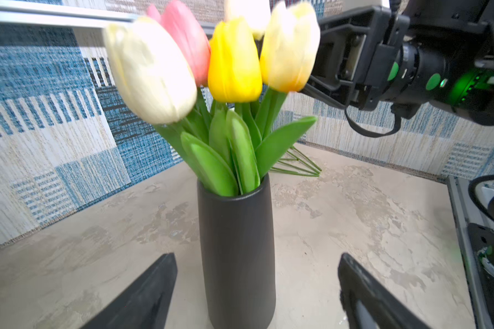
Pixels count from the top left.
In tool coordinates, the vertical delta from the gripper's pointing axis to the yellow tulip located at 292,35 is 0.098 metres up.
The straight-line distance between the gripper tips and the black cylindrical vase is 0.063 metres.
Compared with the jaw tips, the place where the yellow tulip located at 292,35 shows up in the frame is higher.
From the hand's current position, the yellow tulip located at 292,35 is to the right.
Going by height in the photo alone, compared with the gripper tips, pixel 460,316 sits lower.
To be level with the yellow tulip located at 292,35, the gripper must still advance 0.056 metres.
